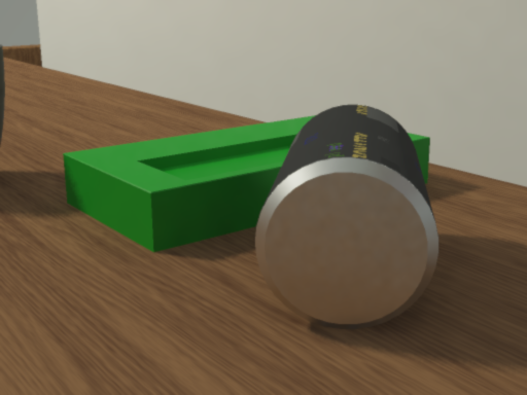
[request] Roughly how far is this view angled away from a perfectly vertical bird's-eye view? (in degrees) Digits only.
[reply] 73
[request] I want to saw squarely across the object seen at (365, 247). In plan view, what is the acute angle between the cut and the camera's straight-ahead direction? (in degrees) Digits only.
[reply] 82
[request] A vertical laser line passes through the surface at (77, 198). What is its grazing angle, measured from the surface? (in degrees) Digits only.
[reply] 0
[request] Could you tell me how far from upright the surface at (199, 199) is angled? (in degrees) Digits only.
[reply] 0
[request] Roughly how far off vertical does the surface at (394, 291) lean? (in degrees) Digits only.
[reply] 0
